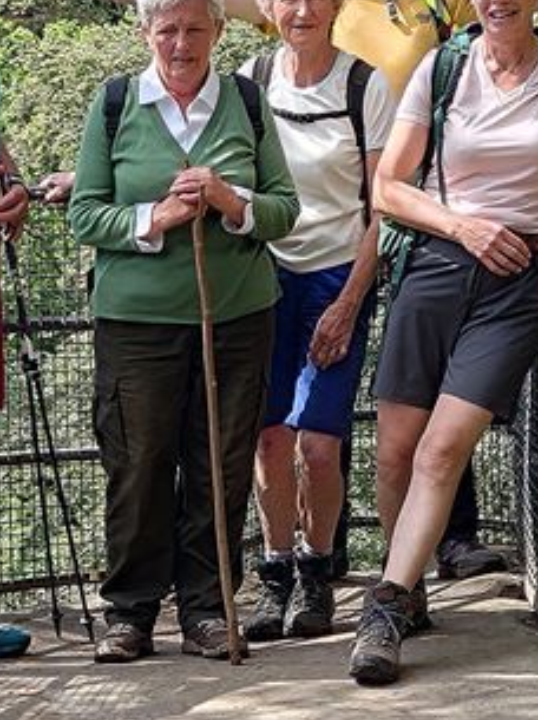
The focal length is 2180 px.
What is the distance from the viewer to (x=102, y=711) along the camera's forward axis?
5.49 metres

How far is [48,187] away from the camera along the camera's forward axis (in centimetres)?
617

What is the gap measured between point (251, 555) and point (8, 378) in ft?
3.26

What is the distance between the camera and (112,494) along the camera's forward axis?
19.2ft

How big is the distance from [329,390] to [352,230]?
0.45m

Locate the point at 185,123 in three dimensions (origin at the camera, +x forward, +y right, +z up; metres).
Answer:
(5.72, -0.22, 0.62)

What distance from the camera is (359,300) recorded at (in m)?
5.92

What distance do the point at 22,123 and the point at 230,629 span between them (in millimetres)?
21354

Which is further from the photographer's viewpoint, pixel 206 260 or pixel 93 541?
pixel 93 541

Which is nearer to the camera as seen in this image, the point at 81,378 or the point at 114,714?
the point at 114,714

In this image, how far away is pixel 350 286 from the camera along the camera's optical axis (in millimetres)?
5893

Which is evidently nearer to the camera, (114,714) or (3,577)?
(114,714)

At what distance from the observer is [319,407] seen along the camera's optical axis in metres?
5.97

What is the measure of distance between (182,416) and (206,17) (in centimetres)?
107

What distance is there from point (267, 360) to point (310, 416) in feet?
0.76

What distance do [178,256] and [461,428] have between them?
86cm

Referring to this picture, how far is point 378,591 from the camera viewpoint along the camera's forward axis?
5.65m

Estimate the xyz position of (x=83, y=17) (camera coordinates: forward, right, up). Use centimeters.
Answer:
(3322, -284, 524)

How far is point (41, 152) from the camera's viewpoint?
25318 mm

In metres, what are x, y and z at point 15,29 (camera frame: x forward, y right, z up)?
(31.87, -3.73, 4.85)

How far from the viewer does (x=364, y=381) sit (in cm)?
712
